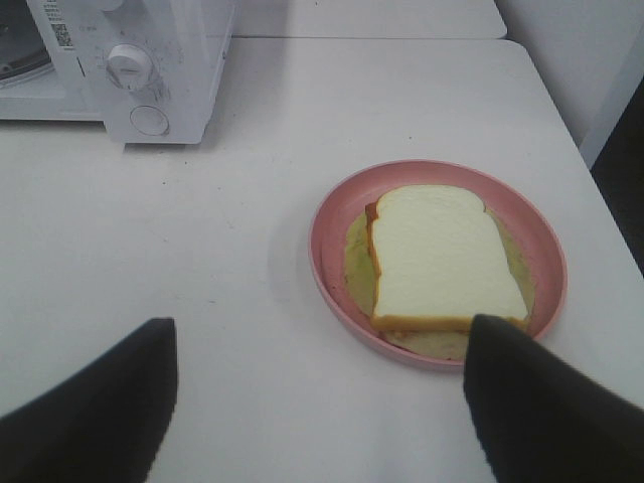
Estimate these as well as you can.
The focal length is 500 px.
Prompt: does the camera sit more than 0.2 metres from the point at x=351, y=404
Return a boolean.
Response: true

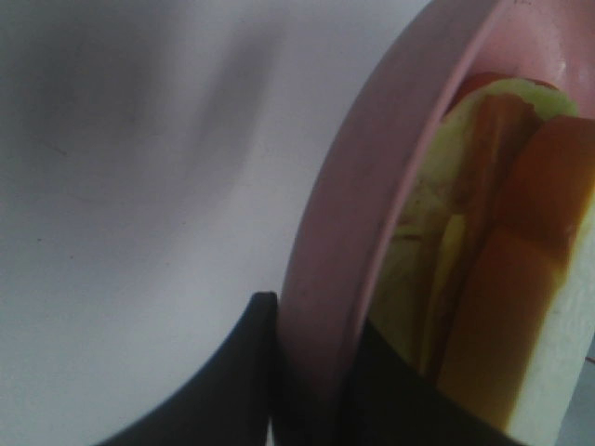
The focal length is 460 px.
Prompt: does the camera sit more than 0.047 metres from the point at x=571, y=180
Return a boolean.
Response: true

